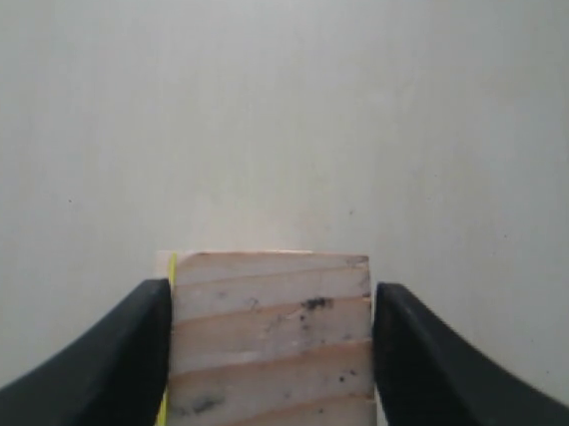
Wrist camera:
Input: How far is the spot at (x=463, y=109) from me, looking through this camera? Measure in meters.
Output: Looks like 0.353 meters.
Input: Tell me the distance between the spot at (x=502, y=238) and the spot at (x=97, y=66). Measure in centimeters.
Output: Somewhere around 30.3 centimeters.
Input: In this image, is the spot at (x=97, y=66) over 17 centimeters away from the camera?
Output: yes
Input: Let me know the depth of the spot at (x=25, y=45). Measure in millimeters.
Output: 344 millimeters from the camera.
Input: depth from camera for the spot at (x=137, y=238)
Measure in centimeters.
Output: Its depth is about 31.9 centimeters.
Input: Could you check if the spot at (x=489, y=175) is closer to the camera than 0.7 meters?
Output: yes
